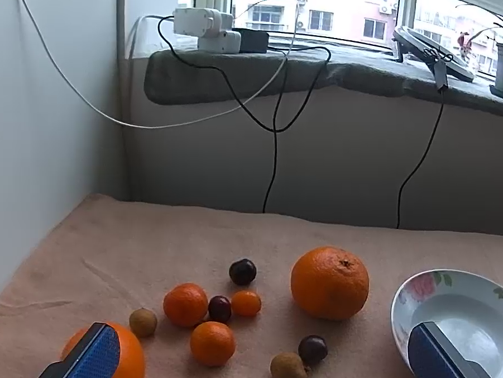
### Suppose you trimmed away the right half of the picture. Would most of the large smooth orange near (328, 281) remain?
No.

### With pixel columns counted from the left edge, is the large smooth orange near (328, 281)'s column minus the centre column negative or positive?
Positive.

